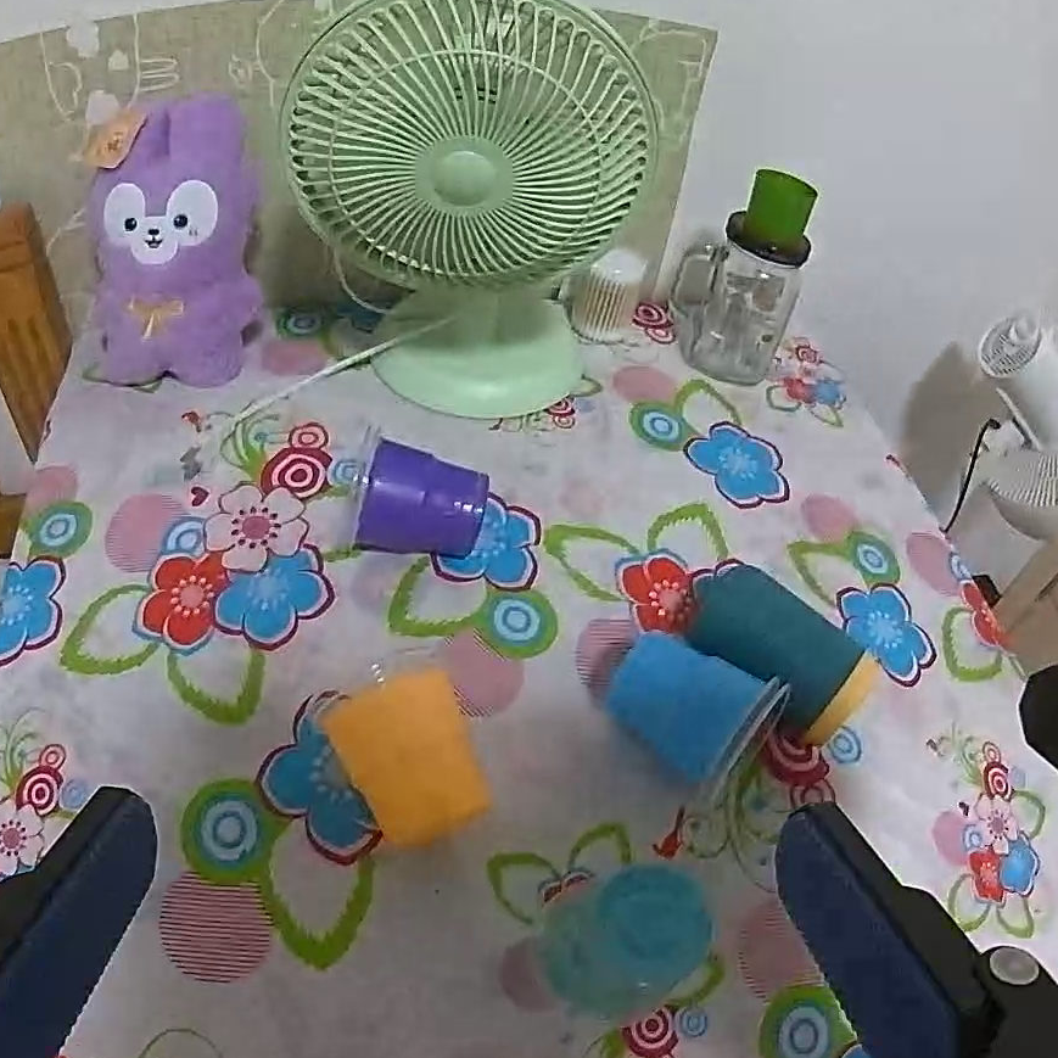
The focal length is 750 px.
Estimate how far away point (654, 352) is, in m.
0.63
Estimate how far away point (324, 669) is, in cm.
41.7
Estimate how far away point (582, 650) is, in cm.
43.7
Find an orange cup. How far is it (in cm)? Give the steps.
Pixel: (412, 754)
Endpoints: (378, 682), (444, 837)
Apparent size = sqrt((444 - 378)^2 + (837 - 682)^2) = 168 px
Actual size ≈ 7.7 cm
Depth = focal length * actual size / apparent size = 750 * 7.7 / 168 = 34.4 cm
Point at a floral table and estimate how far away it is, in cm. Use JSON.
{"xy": [697, 488], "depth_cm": 52.8}
